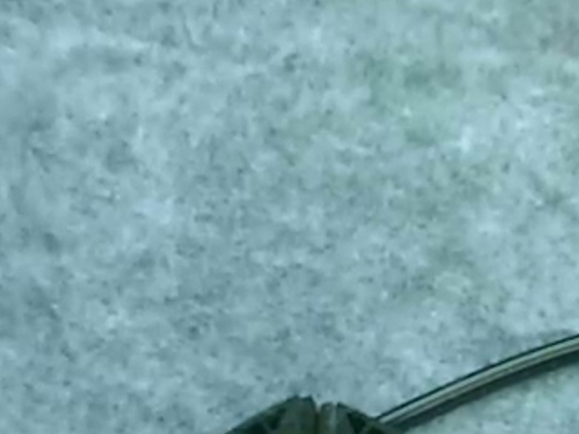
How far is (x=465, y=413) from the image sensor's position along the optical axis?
12.8 cm

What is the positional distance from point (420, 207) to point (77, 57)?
0.063m

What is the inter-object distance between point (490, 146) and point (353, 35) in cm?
3.0

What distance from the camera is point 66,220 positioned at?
14.1 cm

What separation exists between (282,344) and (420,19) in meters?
0.059

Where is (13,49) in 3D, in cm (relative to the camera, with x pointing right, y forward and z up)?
(-4.6, 14.8, 2.8)

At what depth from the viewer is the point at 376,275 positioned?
133 millimetres

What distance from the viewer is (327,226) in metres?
0.136

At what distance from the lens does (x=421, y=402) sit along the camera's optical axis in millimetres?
128

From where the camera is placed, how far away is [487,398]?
127mm

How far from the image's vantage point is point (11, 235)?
13.9 cm

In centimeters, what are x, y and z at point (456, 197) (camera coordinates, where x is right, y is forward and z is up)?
(2.8, 13.4, 0.3)

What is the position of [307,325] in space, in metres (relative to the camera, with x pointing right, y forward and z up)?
(0.003, 0.133, -0.018)

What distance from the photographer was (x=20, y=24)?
14.9cm

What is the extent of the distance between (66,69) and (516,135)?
0.251 feet

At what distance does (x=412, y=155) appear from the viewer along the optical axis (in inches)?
5.35
